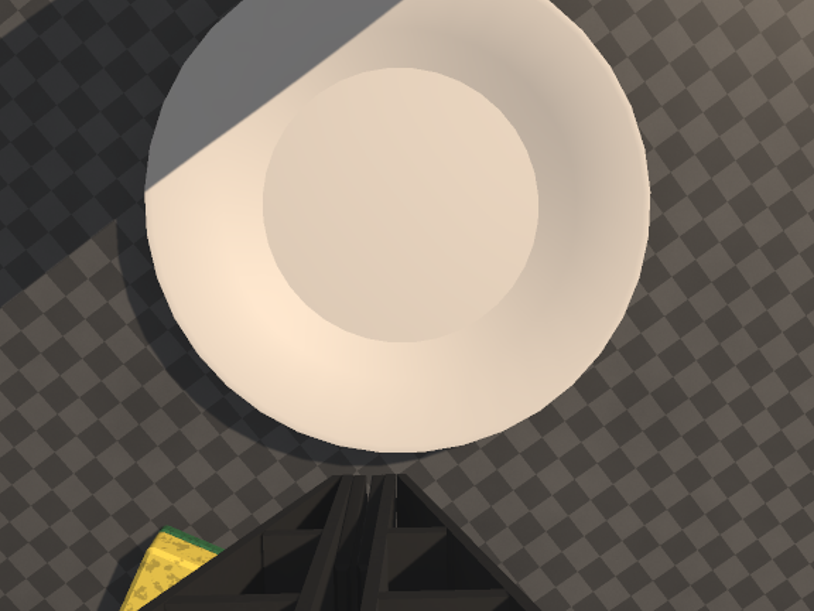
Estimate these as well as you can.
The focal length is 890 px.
so is the spot at pixel (150, 451) left of the tool tip or what
(Y/N) Answer: Y
In a straight line, how far is the plate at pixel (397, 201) from the fingertips? Answer in a sentence. Answer: Right now, the plate is 269 mm from the gripper tips.
How much space is there between your fingertips and the spot at pixel (474, 456)? Answer in a sentence. Answer: The spot at pixel (474, 456) sits 291 mm from the gripper's fingertips.
I need the approach-axis distance from the fingertips to the spot at pixel (150, 451). Answer in a sentence. Answer: The along-axis distance from the fingertips to the spot at pixel (150, 451) works out to 274 mm.
